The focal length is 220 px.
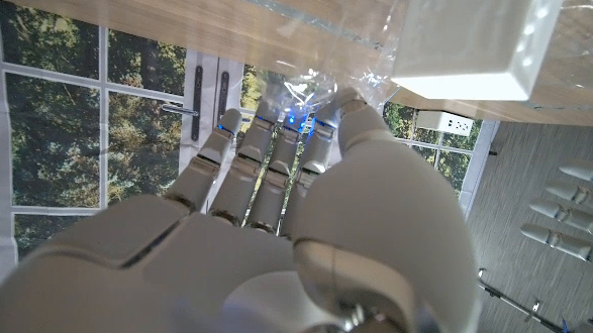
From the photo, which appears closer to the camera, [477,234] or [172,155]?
[172,155]

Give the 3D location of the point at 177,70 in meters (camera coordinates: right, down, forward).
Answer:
(-0.210, -0.156, 0.396)

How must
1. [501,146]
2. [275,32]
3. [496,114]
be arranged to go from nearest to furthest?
[275,32]
[496,114]
[501,146]

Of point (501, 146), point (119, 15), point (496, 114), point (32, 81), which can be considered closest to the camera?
point (119, 15)

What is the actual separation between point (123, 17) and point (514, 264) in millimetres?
2126

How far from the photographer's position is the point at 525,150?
4.646 feet

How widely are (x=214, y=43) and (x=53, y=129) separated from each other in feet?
0.94

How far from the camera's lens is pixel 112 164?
15.07 inches

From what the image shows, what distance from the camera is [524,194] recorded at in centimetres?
142.0

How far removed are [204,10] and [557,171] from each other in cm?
191.2

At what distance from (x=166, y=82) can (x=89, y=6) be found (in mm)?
133

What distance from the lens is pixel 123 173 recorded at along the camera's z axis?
1.281ft

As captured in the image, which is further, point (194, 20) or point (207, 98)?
point (207, 98)

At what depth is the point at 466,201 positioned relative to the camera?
2.626ft

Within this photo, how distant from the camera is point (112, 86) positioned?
0.36 metres

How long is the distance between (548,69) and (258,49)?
32.4cm

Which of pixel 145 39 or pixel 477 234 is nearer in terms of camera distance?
pixel 145 39

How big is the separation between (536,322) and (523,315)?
0.06 metres

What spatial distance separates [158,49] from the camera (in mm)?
380

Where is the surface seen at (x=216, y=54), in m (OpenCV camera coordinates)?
(-0.141, -0.181, 0.399)

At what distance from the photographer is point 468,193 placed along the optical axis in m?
0.80

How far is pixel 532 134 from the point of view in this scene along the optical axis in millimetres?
1387

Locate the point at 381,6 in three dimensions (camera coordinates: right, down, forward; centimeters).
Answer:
(6.0, -10.5, 16.5)
